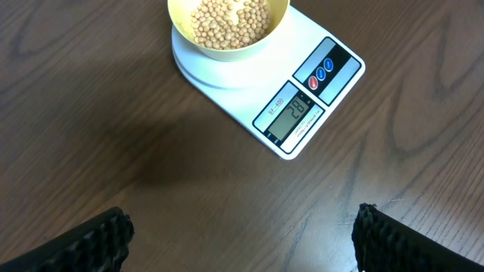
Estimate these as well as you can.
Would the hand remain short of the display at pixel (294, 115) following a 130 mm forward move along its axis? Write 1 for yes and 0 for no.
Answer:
1
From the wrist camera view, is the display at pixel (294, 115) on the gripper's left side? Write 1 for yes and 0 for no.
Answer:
0
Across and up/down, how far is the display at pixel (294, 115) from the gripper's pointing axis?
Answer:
58 mm to the right / 29 mm down
